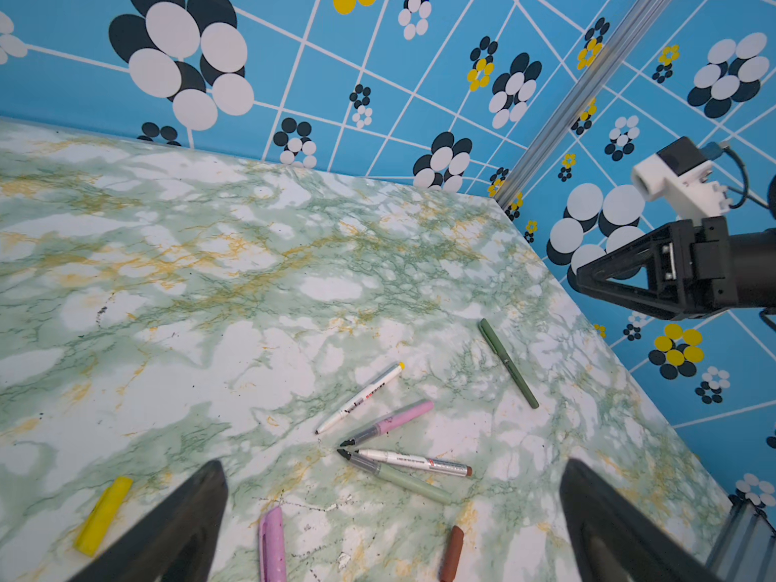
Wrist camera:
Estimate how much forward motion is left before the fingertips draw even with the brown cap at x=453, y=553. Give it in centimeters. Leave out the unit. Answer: 10.6
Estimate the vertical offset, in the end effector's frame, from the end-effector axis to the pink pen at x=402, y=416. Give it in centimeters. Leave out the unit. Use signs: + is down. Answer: 19.3
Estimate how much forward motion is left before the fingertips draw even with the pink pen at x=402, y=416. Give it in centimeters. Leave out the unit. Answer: 20.3
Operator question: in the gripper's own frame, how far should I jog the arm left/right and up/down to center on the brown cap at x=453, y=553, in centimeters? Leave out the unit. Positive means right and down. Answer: (5.9, 24.6)
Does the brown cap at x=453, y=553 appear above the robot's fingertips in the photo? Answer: no
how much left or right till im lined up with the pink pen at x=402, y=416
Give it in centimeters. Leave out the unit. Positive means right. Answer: 1.8
